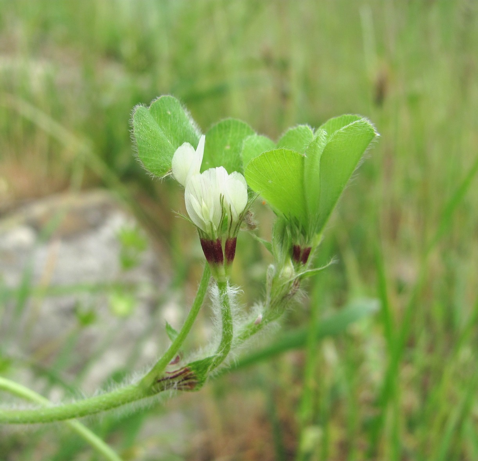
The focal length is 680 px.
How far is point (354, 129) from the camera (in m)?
0.052
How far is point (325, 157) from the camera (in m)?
0.053
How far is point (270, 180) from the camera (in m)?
0.054
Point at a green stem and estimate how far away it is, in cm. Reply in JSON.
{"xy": [181, 333], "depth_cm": 5.4}
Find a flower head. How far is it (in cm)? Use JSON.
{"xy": [212, 204], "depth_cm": 5.3}
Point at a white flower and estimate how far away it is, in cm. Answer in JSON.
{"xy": [215, 198], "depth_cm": 5.3}
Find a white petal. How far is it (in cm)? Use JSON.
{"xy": [204, 200], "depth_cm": 5.3}
